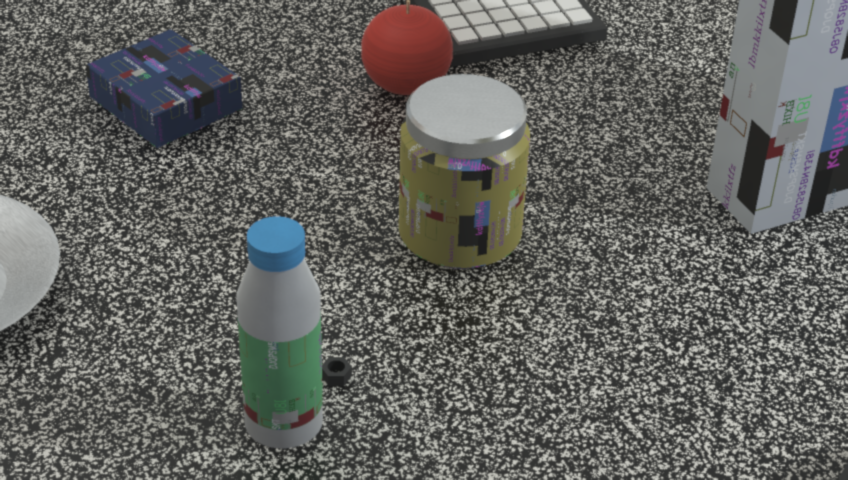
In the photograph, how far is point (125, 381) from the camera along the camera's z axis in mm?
928

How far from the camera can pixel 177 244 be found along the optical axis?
1.027m

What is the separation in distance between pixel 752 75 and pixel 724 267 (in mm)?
125

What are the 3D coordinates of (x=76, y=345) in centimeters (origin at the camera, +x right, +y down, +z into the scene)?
(-20.9, 6.4, 95.1)

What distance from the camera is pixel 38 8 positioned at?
1.248 m

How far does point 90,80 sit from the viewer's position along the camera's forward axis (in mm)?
1141

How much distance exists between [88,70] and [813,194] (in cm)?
51.7

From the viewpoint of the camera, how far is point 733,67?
1019mm

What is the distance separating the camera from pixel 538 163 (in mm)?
1106

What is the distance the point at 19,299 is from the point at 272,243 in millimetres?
227

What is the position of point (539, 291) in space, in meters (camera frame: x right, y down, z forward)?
(0.073, 0.033, 1.000)

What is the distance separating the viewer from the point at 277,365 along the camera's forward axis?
84.9 centimetres

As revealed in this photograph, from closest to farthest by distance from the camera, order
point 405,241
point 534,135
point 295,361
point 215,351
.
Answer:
point 295,361 → point 215,351 → point 405,241 → point 534,135

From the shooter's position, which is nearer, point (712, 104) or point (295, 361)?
point (295, 361)

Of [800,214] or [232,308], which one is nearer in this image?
[232,308]

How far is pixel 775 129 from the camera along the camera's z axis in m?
0.997

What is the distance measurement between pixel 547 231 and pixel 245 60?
0.968 ft
